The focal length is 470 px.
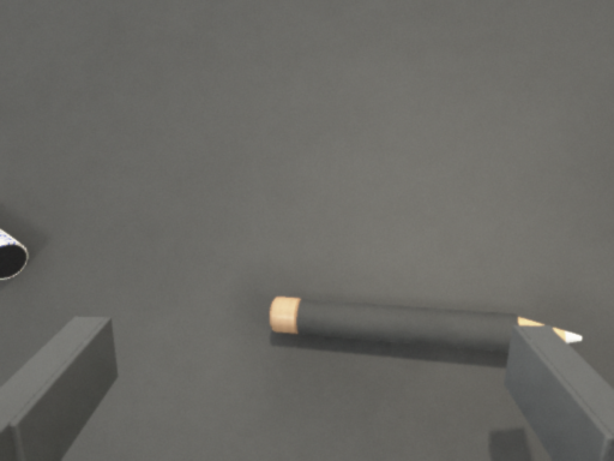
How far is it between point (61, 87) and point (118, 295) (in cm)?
16.4

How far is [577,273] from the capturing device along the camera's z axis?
0.554 feet

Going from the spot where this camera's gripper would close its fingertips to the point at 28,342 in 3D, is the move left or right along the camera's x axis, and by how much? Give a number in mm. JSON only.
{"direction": "left", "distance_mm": 116}

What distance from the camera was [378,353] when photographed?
167 mm

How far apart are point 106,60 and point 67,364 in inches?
9.77

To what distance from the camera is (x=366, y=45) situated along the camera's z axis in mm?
259

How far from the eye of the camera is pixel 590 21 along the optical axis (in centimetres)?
23.6

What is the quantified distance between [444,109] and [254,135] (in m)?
0.092

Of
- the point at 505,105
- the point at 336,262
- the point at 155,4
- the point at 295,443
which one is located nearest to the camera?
the point at 295,443

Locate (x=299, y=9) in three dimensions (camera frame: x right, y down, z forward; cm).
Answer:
(-0.5, -13.5, 28.9)

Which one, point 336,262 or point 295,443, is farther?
point 336,262

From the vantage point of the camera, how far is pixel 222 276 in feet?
0.644

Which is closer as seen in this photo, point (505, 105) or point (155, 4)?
point (505, 105)

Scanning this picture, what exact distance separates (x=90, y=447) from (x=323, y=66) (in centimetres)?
20.5

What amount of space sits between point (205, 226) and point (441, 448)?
129mm

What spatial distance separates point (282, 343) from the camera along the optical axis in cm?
17.6

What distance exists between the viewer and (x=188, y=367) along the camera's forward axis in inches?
6.98

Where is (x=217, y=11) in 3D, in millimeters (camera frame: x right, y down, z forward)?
(-57, -141, 305)

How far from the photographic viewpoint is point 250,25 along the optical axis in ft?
0.950

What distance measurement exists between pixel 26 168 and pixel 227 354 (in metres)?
0.166

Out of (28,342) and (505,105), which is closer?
(28,342)

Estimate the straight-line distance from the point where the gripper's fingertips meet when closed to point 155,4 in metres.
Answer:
0.291

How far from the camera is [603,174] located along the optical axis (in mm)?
188

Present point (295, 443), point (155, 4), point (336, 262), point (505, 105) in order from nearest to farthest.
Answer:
1. point (295, 443)
2. point (336, 262)
3. point (505, 105)
4. point (155, 4)

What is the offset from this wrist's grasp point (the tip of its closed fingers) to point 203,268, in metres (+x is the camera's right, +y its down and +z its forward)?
(-0.045, -0.017, 0.072)

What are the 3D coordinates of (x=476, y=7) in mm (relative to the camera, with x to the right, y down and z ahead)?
(92, -121, 258)

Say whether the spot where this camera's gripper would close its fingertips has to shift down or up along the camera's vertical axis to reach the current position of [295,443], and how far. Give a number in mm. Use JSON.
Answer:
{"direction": "down", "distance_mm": 37}
